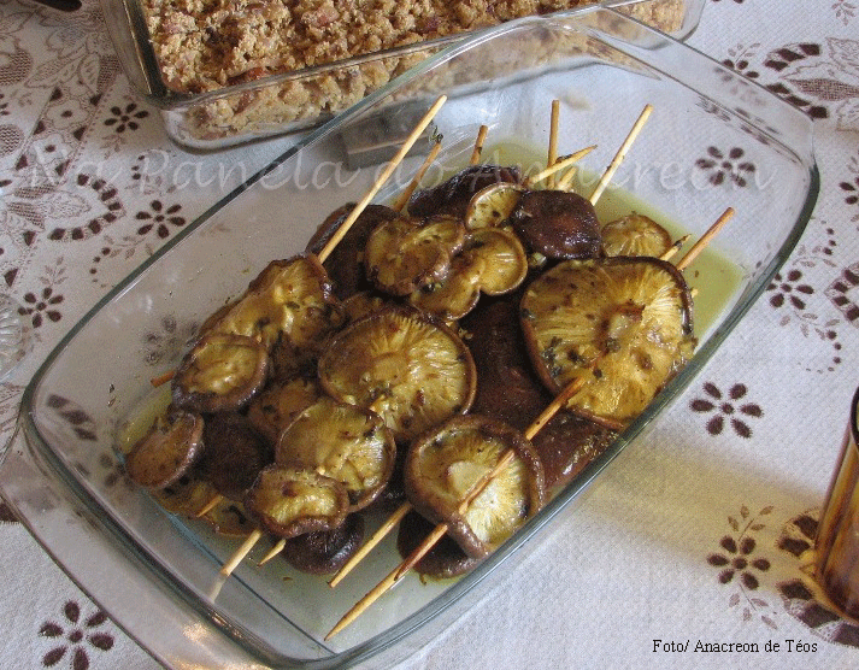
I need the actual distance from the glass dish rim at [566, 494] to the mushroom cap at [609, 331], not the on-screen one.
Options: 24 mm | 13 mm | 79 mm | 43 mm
79 mm
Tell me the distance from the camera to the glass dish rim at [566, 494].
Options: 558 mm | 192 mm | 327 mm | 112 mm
558 mm
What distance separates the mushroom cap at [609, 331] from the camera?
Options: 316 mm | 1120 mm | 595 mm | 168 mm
595 mm
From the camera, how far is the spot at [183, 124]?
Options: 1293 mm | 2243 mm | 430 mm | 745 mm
745 mm
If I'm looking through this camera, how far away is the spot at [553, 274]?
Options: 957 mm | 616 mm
616 mm
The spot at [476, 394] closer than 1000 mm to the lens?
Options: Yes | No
Yes
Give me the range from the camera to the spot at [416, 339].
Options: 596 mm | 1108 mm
596 mm
